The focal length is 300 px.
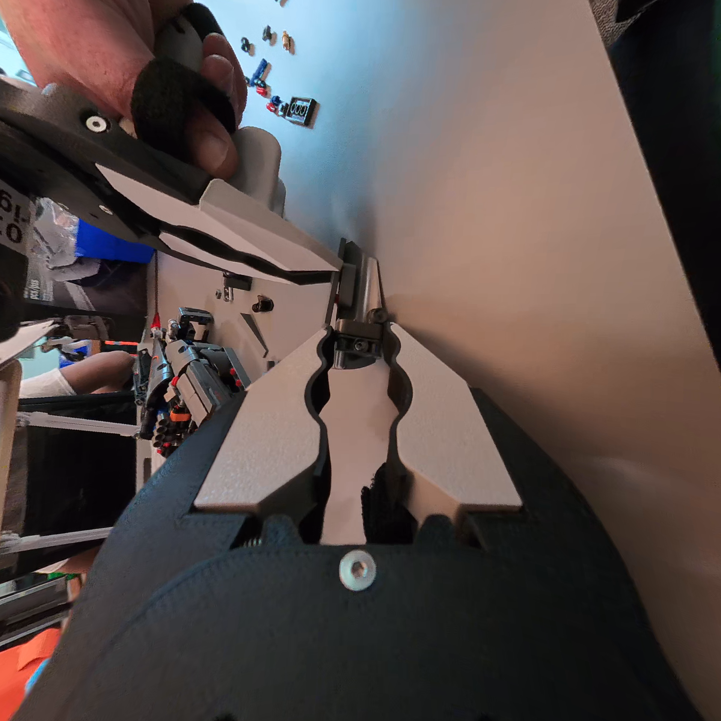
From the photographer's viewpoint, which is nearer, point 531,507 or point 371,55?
point 531,507

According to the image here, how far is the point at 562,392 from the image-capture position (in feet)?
0.33

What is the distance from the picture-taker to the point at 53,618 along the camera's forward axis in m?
1.02

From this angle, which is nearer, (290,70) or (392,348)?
(392,348)

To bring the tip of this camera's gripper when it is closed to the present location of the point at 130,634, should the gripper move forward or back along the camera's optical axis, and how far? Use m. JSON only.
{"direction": "back", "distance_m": 0.109}

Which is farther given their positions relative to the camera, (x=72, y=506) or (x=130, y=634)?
(x=72, y=506)

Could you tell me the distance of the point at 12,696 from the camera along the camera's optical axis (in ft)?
4.25

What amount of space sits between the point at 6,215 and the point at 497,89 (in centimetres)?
22.6

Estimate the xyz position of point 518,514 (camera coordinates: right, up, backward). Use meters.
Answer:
(0.032, -0.031, -0.062)

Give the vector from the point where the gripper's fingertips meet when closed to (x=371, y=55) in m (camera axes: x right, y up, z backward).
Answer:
(0.006, 0.158, -0.020)

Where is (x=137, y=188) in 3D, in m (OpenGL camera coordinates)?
(-0.091, 0.070, -0.123)

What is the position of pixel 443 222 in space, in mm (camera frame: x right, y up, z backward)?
(37, 62, -135)

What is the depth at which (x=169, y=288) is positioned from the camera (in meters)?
0.46

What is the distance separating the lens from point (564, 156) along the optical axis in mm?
103

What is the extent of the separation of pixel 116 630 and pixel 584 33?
19.4 cm

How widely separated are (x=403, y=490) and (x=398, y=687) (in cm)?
3.5

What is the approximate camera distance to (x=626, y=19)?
94 millimetres

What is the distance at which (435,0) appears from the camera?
0.469 ft

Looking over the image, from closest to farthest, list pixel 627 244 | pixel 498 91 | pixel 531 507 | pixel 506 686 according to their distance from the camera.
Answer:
pixel 506 686, pixel 531 507, pixel 627 244, pixel 498 91

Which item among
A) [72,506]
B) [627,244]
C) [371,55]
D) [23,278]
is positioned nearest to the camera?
[627,244]

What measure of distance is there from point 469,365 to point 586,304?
43mm

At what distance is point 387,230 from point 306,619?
156 mm

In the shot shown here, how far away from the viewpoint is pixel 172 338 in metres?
0.30

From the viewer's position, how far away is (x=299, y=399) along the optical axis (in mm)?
90

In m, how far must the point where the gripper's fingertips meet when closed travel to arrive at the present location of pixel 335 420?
0.06

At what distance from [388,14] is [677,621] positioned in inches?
10.90

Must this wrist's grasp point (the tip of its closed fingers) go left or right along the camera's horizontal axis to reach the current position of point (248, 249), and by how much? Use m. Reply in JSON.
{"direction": "left", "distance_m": 0.052}
